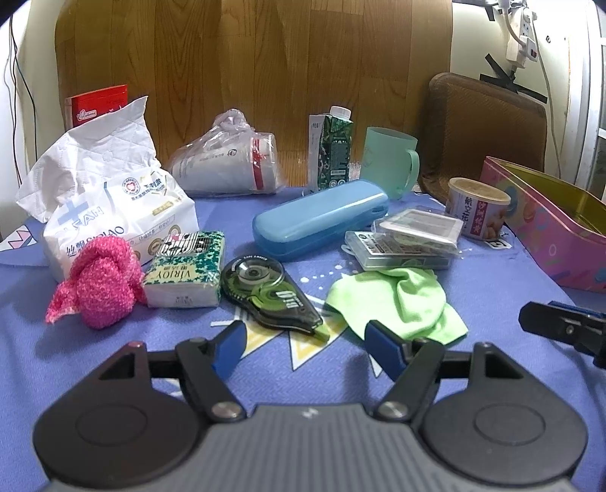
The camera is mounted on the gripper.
How far is the blue case at (322, 217) from me, looking through this camera? No need to be exact. 25 centimeters.
nearer the camera? the green carton at (333, 150) or the crumpled green cloth at (400, 299) The crumpled green cloth.
